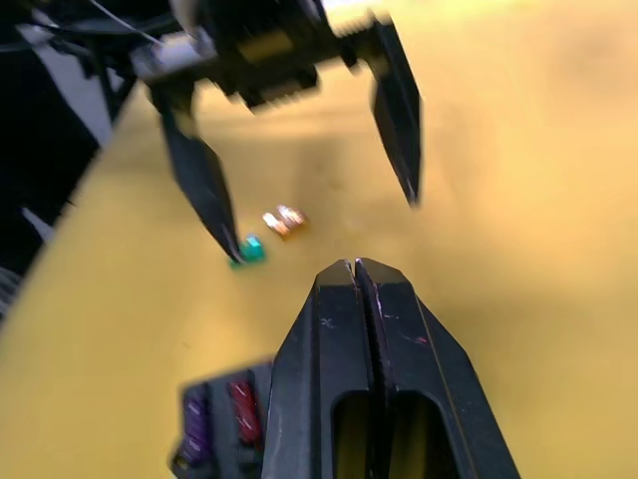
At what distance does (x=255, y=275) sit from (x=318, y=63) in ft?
0.340

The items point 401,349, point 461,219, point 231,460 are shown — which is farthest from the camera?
point 461,219

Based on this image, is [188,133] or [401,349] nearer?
[401,349]

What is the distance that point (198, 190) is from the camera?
0.497 feet

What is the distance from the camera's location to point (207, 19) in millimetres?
140

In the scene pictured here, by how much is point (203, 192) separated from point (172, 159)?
0.019m

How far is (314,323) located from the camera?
0.067 m

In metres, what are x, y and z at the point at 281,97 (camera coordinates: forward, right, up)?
(0.187, -0.018, 0.068)

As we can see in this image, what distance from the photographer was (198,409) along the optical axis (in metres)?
0.121

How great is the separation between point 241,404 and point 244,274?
8.1cm

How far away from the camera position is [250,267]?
0.638 feet

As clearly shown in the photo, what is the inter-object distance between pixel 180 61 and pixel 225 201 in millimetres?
58

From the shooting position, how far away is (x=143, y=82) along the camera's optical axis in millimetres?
152

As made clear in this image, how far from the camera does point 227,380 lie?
0.129 meters

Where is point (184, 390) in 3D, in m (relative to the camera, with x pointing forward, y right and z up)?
(0.129, -0.045, -0.051)

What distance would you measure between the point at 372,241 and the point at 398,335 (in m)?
0.131

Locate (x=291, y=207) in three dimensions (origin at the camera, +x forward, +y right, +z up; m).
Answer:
(0.217, -0.015, 0.017)

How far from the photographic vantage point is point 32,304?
0.663 ft

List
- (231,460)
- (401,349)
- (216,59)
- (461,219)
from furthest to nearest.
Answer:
(461,219)
(216,59)
(231,460)
(401,349)

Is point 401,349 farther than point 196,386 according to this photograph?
No

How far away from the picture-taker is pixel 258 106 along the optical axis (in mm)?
188

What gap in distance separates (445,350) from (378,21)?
14.4 cm
